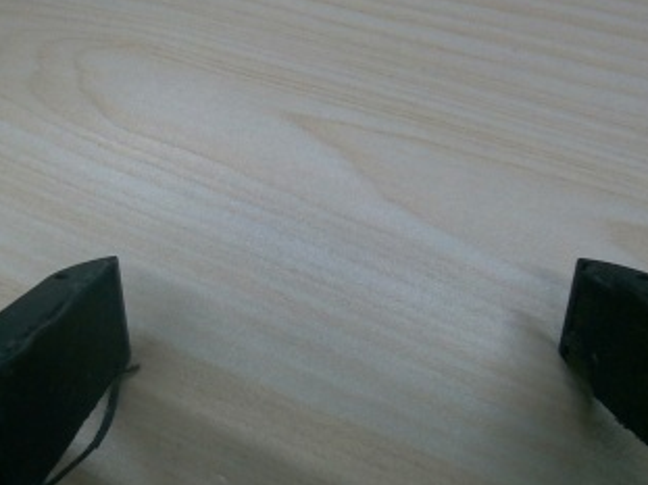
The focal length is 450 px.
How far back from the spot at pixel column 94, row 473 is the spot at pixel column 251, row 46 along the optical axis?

55 millimeters

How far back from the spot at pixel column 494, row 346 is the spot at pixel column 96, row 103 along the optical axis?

28 millimeters

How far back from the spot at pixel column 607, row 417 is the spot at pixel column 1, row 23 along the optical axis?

48 millimeters

